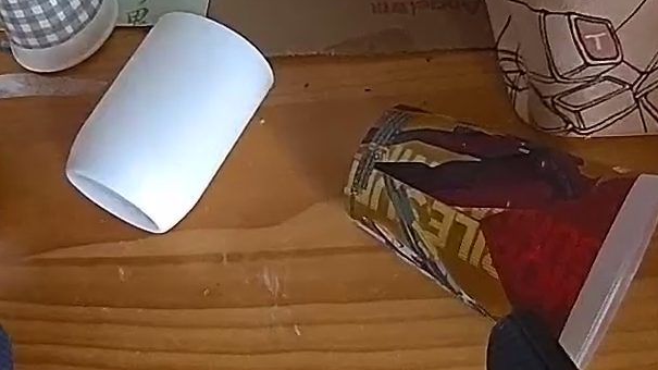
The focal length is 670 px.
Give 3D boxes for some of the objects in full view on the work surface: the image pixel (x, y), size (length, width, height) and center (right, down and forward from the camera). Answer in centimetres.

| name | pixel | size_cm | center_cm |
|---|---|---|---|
| white cup | [154, 142] | [9.2, 5.4, 5.6] | [-6.8, -2.0, 29.6] |

